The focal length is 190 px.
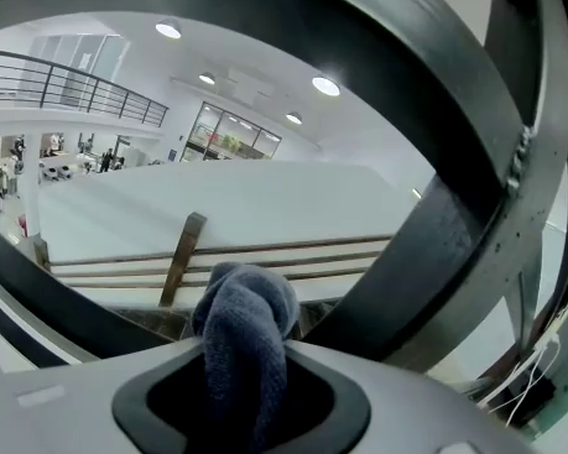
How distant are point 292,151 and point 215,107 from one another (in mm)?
3493

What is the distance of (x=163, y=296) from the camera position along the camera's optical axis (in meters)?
1.566

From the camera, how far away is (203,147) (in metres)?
6.852

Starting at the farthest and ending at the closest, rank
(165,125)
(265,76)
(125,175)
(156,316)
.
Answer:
1. (165,125)
2. (265,76)
3. (156,316)
4. (125,175)

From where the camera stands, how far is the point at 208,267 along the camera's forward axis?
159.4 cm

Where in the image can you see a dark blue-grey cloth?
(243,312)

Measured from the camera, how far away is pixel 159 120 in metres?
5.719

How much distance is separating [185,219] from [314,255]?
120.1 cm

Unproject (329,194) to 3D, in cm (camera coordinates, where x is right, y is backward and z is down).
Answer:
(38.2, -156.8, -26.8)

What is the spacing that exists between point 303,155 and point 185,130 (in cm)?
479.8

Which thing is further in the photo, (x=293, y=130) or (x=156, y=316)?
(x=293, y=130)

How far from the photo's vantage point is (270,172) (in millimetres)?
1453

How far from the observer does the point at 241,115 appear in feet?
21.689

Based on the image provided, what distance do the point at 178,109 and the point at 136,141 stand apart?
2227 millimetres

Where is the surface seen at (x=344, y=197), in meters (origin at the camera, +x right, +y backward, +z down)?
(0.514, -1.591, -0.253)

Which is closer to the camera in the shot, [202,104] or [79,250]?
[79,250]

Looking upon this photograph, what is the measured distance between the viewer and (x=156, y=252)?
4.944 feet

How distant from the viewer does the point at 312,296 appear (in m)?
1.817
